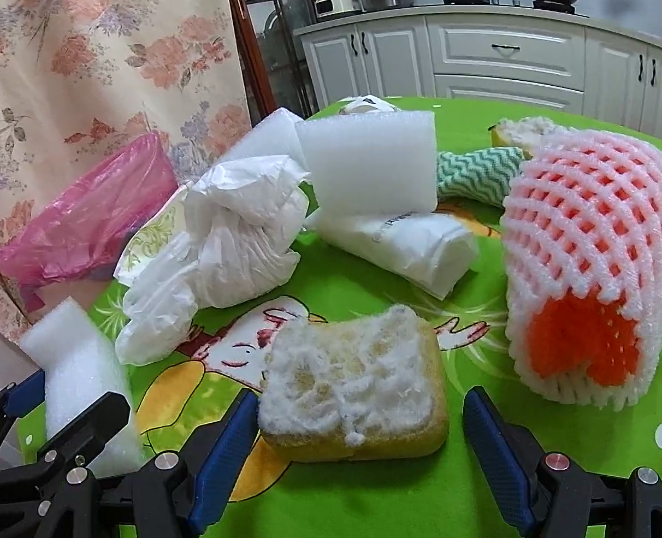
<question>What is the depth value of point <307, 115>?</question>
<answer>217.0 cm.</answer>
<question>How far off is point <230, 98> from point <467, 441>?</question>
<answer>75.9 cm.</answer>
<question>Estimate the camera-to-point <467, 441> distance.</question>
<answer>10.3 cm.</answer>
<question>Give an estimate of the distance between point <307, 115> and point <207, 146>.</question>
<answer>172.5 cm.</answer>
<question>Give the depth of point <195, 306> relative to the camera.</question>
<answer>16.9 cm.</answer>
